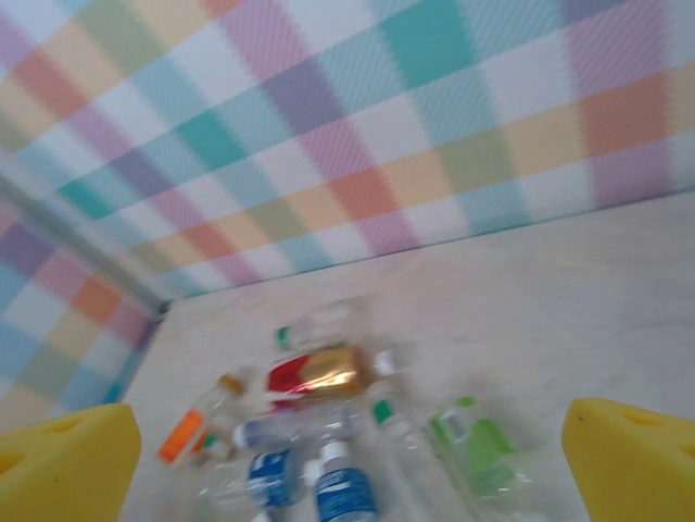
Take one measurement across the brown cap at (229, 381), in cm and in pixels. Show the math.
Physical size ~ 4.5 cm
Opposite edges: (221, 376), (244, 391)
Size in the image = sqrt((244 - 221)**2 + (391 - 376)**2) = 27 px
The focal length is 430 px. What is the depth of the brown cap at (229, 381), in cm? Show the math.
Depth = focal length * physical size / size in the image = 430 * 4.5 / 27 = 71.7 cm
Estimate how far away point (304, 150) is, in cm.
62.7
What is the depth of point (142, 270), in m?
0.974
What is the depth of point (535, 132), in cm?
53.1
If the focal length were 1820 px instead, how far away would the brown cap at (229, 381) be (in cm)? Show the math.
Depth = focal length * physical size / size in the image = 1820 * 4.5 / 27 = 303.3 cm
